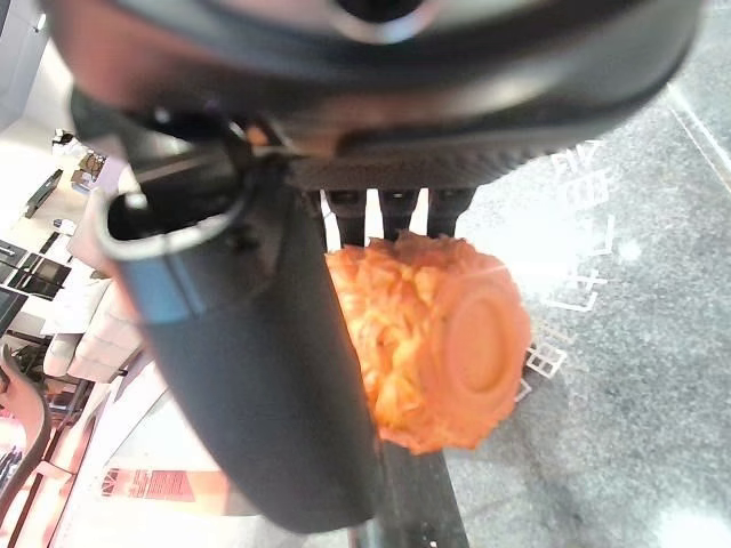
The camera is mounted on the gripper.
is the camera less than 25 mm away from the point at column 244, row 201 No.
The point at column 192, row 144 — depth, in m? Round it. About 0.05 m.
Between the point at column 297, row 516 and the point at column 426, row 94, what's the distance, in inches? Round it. About 3 in.
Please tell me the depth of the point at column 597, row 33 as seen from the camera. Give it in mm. About 42 mm.
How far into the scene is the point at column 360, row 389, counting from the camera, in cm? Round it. About 8 cm.
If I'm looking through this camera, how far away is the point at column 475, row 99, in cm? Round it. About 5 cm.
